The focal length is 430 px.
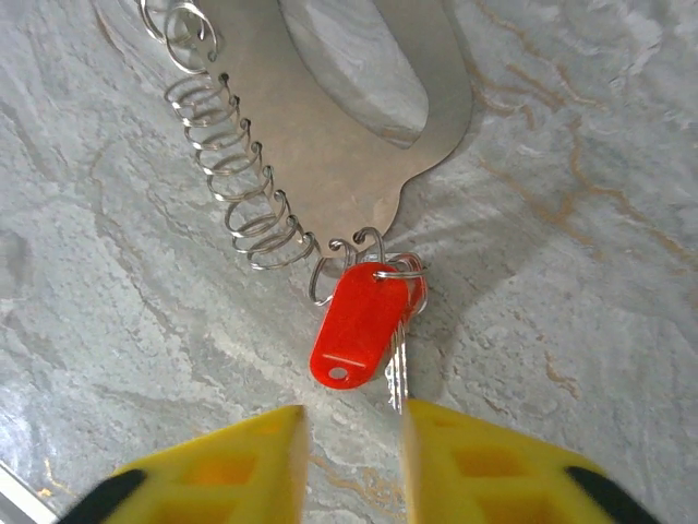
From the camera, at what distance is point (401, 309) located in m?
0.13

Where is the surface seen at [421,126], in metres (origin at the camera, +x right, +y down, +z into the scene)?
(0.024, -0.046, 0.143)

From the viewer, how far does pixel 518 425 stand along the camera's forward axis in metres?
0.13

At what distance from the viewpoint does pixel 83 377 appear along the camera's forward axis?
169mm

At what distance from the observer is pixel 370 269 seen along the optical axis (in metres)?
0.12

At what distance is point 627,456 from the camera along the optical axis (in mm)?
125

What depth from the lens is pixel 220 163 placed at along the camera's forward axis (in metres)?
0.16

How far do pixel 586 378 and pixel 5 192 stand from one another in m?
0.24

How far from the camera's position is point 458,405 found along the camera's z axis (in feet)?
0.45

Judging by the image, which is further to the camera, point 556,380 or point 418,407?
point 556,380

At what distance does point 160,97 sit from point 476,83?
0.12 metres

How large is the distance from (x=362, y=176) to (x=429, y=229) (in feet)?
0.10

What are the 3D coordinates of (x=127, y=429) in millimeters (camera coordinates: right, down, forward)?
(-87, 65, 164)

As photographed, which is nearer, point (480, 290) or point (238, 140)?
point (480, 290)

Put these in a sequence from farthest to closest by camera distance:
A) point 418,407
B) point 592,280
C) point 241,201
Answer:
1. point 241,201
2. point 592,280
3. point 418,407

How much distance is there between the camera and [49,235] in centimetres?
17.6

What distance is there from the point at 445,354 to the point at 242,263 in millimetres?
78

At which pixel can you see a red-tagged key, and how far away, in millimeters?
(356, 322), 130 millimeters
